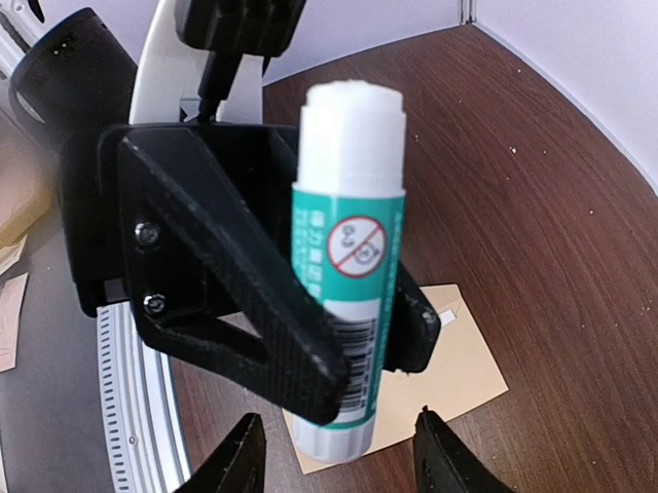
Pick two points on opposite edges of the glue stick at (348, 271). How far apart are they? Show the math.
Physical size ≈ 1.7 cm
Edge pixels: (294, 268), (395, 275)
Apparent size = √((395 - 294)² + (275 - 268)²) = 101 px
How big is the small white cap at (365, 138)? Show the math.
Physical size ≈ 1.7 cm
Edge pixels: (300, 137), (405, 140)
Apparent size = √((405 - 300)² + (140 - 137)²) = 105 px
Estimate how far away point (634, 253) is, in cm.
32.5
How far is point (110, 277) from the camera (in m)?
0.10
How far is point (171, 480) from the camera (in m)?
0.31
